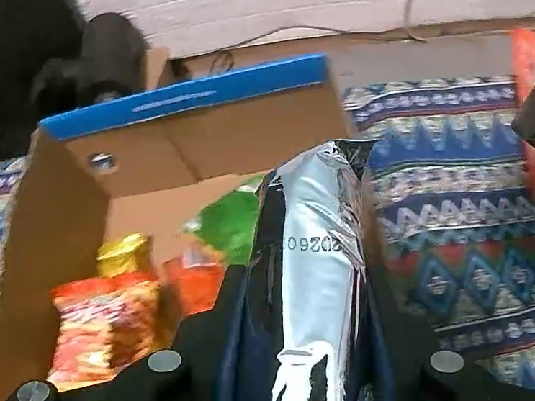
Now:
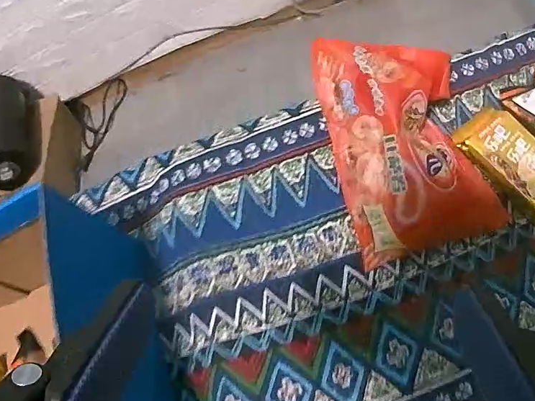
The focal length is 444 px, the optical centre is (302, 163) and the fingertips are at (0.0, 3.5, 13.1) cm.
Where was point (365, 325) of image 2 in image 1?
[533, 241]
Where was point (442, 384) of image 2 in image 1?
out of view
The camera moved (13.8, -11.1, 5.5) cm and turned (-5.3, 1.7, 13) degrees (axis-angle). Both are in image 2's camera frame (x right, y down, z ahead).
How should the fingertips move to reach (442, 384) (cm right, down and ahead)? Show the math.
Same point in image 1: out of view, so can't triangulate
Depth ≈ 23.9 cm
Right of the camera ≈ 8.6 cm
Down from the camera ≈ 13.6 cm
From the fingertips = (right, down, depth) - fingertips = (8.6, 13.6, 23.9) - (0.0, 3.5, 13.1) = (8.6, 10.1, 10.8) cm
Between the fingers? no
